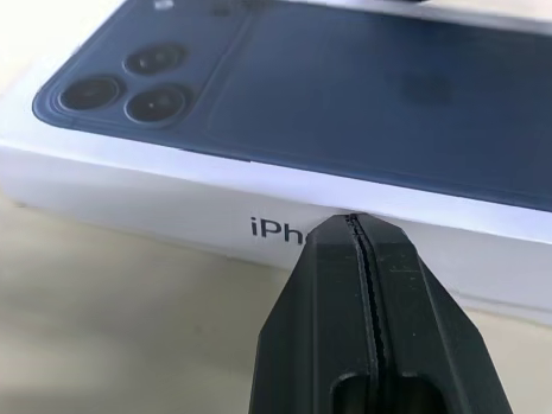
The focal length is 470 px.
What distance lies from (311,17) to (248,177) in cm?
6.8

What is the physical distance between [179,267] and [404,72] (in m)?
0.08

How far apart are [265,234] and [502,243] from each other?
5.1 cm

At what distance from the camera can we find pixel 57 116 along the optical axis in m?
0.12

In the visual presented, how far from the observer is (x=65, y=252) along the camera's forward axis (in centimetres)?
13.2

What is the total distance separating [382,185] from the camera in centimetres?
9.7

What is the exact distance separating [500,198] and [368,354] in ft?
0.17

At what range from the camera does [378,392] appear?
59 millimetres

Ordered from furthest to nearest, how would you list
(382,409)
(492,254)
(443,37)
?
(443,37), (492,254), (382,409)

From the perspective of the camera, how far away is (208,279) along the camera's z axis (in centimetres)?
12.6

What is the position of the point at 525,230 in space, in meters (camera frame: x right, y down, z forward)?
(0.049, 0.005, 0.089)

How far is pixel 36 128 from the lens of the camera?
0.11 m

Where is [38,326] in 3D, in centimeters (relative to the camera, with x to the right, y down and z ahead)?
(-5.9, 3.0, 12.1)

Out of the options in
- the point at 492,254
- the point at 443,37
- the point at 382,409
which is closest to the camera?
the point at 382,409

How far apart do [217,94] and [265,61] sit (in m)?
0.02

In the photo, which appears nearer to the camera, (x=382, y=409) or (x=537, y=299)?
(x=382, y=409)

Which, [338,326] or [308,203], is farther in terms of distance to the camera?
[308,203]

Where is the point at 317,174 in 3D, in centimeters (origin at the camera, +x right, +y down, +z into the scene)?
(0.9, -0.7, 9.9)

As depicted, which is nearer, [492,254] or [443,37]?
[492,254]

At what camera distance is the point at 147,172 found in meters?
0.10

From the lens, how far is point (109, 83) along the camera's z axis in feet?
0.40

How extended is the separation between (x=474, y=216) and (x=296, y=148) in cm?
4.0

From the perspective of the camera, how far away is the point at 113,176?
108 millimetres
